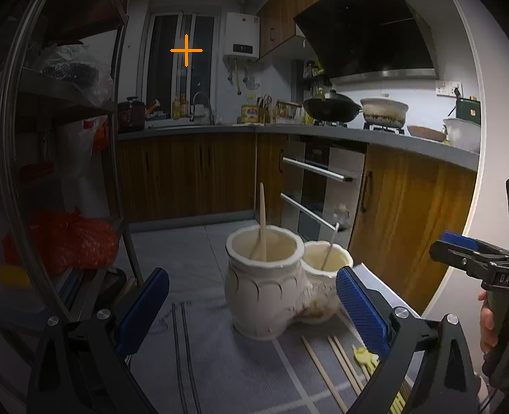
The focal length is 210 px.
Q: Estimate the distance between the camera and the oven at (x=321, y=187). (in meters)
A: 0.91 m
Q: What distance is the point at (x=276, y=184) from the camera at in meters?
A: 1.35 m
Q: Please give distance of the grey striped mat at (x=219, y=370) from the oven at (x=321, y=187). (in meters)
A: 0.85 m
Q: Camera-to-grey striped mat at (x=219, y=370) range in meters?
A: 0.19 m
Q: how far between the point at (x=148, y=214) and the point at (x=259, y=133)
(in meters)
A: 1.06 m
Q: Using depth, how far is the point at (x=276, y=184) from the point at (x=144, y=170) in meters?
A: 0.95 m
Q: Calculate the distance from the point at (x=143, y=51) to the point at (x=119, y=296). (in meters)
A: 2.17 m
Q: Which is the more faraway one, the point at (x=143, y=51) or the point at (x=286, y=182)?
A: the point at (x=143, y=51)
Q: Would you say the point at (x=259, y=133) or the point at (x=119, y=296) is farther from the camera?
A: the point at (x=259, y=133)
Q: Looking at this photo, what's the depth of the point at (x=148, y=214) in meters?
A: 1.48 m
